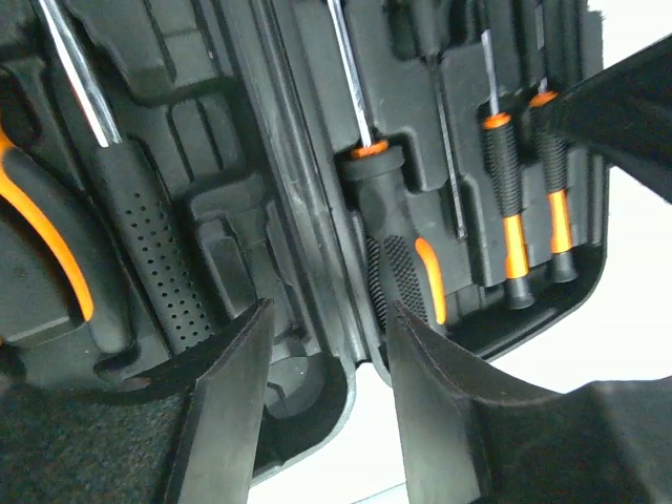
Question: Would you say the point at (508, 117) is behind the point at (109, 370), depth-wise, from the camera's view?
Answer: Yes

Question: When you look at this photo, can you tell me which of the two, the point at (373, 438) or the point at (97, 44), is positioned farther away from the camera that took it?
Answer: point at (373, 438)

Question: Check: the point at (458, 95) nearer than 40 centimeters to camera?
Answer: Yes

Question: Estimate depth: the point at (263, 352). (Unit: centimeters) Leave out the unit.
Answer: 12.8

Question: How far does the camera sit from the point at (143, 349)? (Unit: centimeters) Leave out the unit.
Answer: 14.9

